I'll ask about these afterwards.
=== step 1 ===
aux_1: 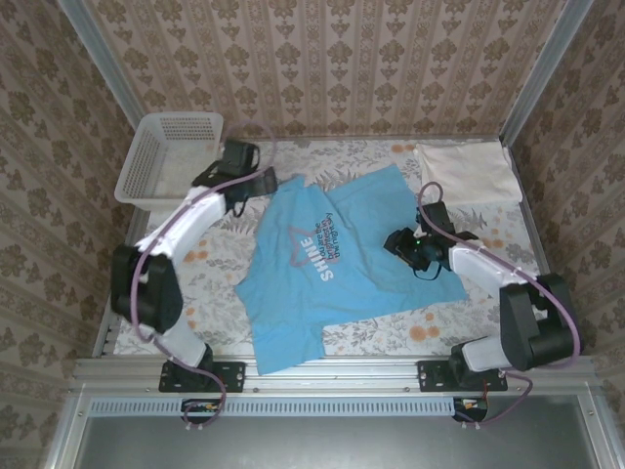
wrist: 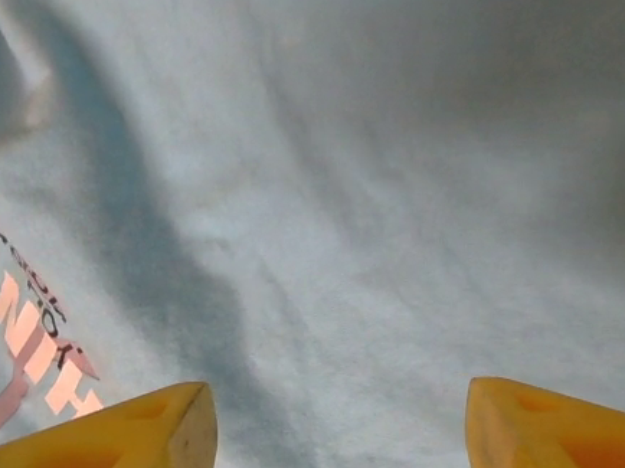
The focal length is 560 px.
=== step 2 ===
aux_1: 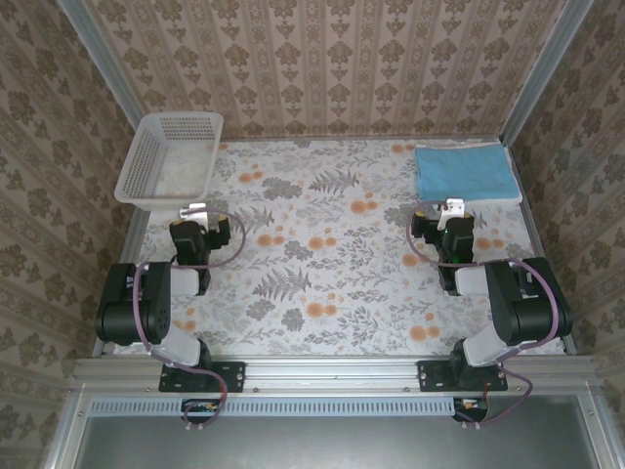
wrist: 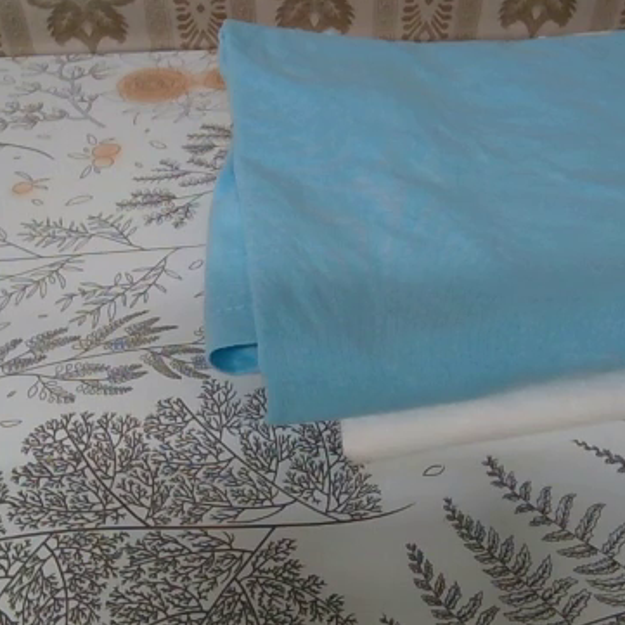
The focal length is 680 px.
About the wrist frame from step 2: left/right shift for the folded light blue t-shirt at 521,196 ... right by 7.4 cm
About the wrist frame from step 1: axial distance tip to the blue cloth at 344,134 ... 6.5 cm
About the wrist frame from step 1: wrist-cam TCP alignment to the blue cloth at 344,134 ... right by 0.2 cm; up by 2.5 cm
